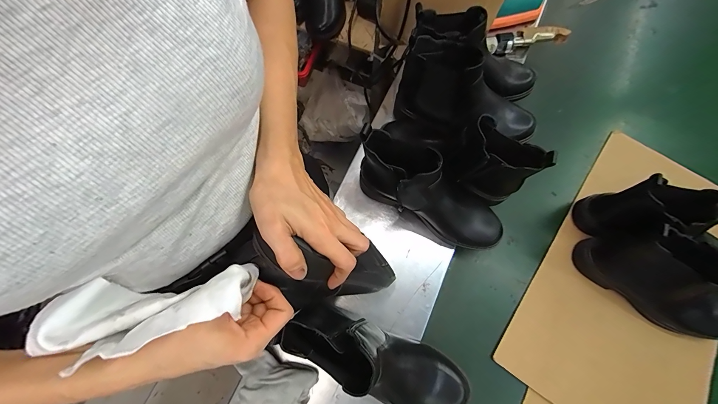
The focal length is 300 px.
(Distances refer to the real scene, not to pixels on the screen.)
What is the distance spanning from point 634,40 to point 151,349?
1.087 meters

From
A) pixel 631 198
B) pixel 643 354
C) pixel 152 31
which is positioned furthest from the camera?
pixel 643 354

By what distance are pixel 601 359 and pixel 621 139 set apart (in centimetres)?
43.3

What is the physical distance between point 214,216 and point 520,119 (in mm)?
522

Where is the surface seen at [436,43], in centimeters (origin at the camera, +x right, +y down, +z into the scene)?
(12.3, -25.1, 47.9)

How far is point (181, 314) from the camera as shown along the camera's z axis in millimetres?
217

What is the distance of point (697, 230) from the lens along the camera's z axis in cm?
41.6

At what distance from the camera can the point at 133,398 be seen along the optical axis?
45.63 inches

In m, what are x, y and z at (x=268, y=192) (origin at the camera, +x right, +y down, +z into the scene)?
(-0.078, -0.009, 0.262)

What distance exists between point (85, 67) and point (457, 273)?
54.0cm

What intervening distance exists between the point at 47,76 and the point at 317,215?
0.188m

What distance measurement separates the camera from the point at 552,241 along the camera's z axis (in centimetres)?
56.8

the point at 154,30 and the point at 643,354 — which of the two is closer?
the point at 154,30

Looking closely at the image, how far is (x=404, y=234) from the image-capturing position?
1.739 feet

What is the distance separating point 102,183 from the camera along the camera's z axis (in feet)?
0.503

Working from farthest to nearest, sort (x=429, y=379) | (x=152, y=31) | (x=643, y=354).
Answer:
(x=643, y=354)
(x=429, y=379)
(x=152, y=31)

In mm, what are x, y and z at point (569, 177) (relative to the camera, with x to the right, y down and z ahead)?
(406, -47, 585)

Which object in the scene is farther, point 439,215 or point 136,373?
point 439,215

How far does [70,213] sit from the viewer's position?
149mm

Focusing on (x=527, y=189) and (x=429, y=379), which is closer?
(x=429, y=379)

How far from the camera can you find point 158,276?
0.854 feet

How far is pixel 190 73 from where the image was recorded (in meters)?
0.164

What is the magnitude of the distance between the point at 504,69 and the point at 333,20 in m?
0.407
